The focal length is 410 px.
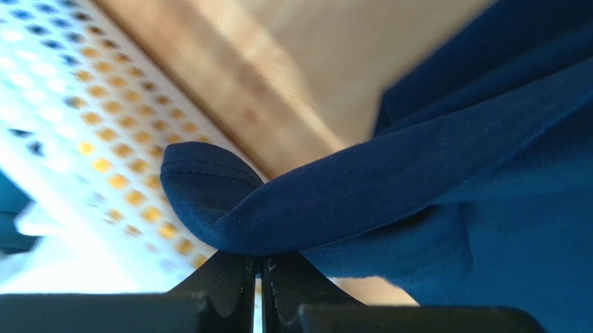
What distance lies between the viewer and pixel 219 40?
0.198 metres

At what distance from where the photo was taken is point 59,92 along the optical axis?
0.580ft

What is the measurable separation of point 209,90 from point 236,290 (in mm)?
170

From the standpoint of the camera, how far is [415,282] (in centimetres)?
19.7

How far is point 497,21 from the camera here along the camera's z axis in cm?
13.0

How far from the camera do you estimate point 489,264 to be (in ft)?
0.626

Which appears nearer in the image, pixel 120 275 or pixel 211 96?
pixel 120 275

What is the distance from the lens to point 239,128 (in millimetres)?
235

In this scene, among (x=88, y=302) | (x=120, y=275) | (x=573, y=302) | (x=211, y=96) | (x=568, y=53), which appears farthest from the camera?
(x=211, y=96)

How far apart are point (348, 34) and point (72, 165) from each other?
12.4 centimetres

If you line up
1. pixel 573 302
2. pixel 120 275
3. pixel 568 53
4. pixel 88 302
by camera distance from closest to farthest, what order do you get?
1. pixel 88 302
2. pixel 568 53
3. pixel 120 275
4. pixel 573 302

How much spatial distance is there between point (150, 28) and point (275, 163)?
0.339 feet

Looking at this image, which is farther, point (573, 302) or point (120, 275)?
point (573, 302)

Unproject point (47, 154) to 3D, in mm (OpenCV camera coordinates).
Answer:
(-102, -5, 157)

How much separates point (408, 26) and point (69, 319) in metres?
0.142

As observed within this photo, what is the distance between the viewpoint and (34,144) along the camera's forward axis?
0.515 ft

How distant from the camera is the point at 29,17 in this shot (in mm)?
188

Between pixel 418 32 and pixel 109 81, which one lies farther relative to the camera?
pixel 109 81

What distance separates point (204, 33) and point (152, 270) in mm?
117

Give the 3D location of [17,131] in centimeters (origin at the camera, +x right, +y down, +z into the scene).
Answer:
(-11.3, -1.4, 15.5)

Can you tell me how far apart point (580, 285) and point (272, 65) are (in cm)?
15.9

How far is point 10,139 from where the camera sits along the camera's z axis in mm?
150

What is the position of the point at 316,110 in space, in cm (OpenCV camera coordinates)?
(0.9, -2.7, 19.4)
